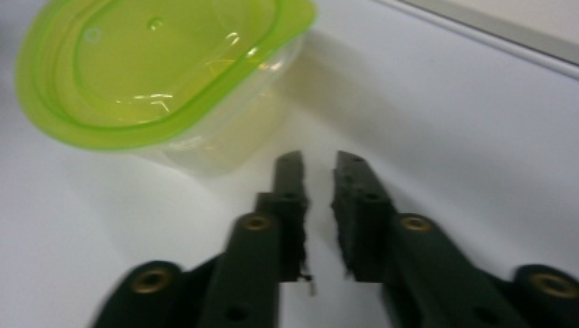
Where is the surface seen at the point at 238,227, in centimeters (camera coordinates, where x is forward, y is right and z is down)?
(7.1, -1.2, 1.5)

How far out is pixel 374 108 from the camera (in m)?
0.141

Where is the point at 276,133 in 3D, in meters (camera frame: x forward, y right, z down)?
(0.146, -0.006, -0.015)

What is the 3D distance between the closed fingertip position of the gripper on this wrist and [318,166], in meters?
0.023

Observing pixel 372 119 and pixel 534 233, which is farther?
pixel 372 119

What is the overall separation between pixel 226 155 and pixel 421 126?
0.092 meters

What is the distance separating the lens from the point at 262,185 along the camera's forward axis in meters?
0.136

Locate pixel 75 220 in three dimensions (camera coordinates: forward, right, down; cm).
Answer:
(14.6, -10.6, 2.8)

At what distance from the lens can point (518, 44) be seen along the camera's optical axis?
0.451ft

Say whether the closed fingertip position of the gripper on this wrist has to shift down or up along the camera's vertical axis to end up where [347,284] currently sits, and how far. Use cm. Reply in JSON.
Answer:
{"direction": "down", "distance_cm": 3.9}

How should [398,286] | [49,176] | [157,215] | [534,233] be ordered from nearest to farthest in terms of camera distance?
[398,286], [534,233], [157,215], [49,176]

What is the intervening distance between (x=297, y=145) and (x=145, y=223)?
0.080 m

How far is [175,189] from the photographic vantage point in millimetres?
143

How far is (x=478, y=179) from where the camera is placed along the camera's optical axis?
11.9 centimetres

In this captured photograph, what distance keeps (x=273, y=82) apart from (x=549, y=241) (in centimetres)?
13.5

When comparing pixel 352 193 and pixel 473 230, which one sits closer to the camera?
pixel 352 193

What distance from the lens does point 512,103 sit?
0.130 m

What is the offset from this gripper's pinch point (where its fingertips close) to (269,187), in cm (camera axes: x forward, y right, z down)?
(1.9, -1.7, 0.4)

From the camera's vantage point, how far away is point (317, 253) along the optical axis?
11.9 cm

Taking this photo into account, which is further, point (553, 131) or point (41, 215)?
point (41, 215)

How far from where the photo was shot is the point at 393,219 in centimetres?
7.3

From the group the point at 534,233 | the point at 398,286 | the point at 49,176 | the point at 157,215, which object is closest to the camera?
the point at 398,286

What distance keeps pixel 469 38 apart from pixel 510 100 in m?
0.040

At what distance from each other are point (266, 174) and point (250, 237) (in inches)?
2.80

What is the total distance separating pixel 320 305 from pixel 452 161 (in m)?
0.079

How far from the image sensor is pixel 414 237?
0.217 ft

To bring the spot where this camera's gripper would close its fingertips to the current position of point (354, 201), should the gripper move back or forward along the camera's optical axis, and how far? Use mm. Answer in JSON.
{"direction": "back", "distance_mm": 36}
